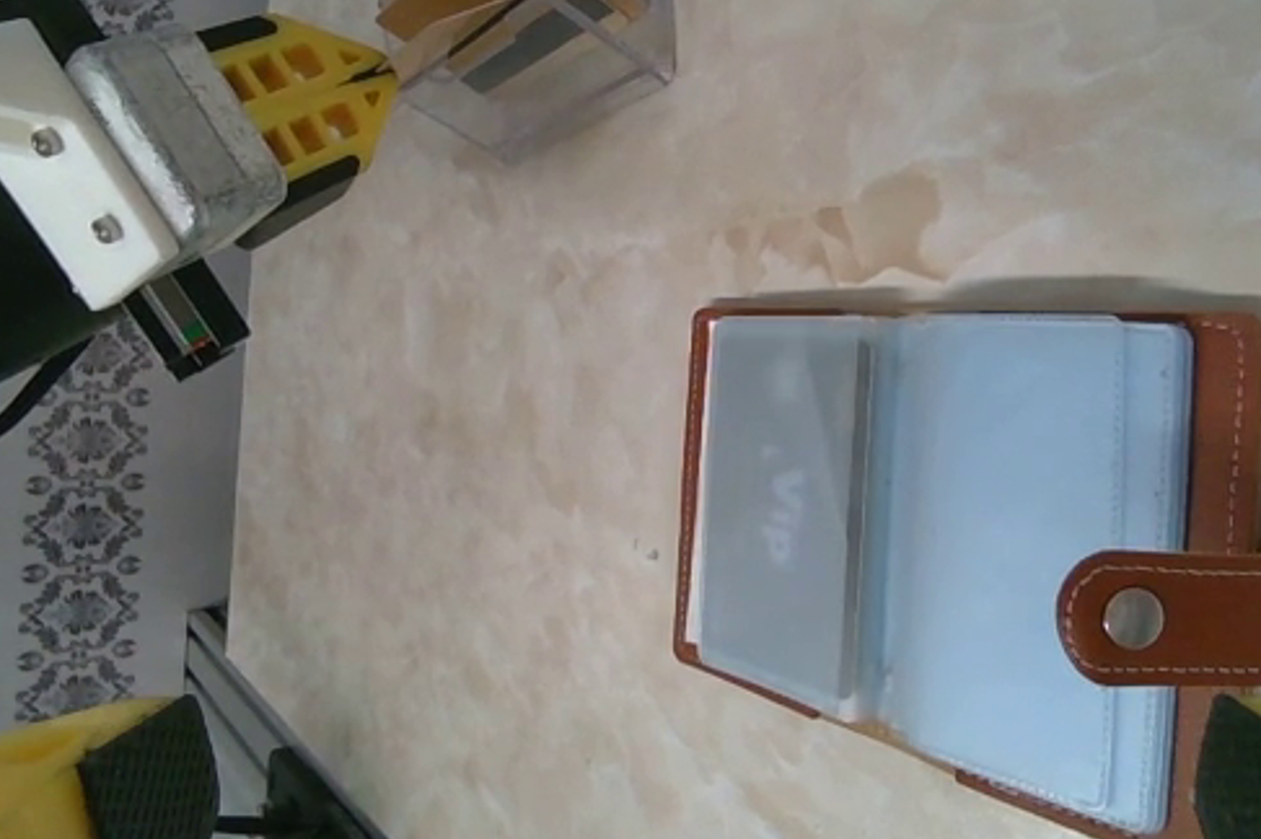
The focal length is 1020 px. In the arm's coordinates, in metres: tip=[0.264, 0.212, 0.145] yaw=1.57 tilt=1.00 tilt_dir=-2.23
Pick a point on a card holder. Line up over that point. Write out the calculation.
Card holder: pixel (1220, 433)
Where the gripper would land: (1240, 618)
Gap right in the image ~ -0.008 m
Gap up in the image ~ 0.030 m
Image right, in the arm's axes = (cos(yaw), sin(yaw)) = (cos(1.57), sin(1.57)) = (0.001, 1.000)
Image up, in the arm's axes = (-sin(yaw), cos(yaw)) = (-1.000, 0.001)
Move = gap right * image right + gap up * image up = -0.008 * (0.001, 1.000) + 0.030 * (-1.000, 0.001) = (-0.030, -0.008) m
New position = tip + move = (0.264, 0.212) + (-0.030, -0.008) = (0.234, 0.204) m
Length of the move = sqrt((-0.030)**2 + (-0.008)**2) = 0.031 m
Lined up to begin with (within 0.02 m)? 0.031 >= 0.02, so no
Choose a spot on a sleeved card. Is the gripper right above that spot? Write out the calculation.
Sleeved card: pixel (767, 493)
Where the gripper would land: (1240, 618)
Gap right in the image ~ -0.122 m
Gap up in the image ~ 0.017 m
Image right, in the arm's axes = (cos(yaw), sin(yaw)) = (cos(1.57), sin(1.57)) = (0.001, 1.000)
Image up, in the arm's axes = (-sin(yaw), cos(yaw)) = (-1.000, 0.001)
Move = gap right * image right + gap up * image up = -0.122 * (0.001, 1.000) + 0.017 * (-1.000, 0.001) = (-0.017, -0.122) m
New position = tip + move = (0.264, 0.212) + (-0.017, -0.122) = (0.247, 0.090) m
Length of the move = sqrt((-0.017)**2 + (-0.122)**2) = 0.123 m
Lined up (within 0.02 m)? 0.123 >= 0.02, so no
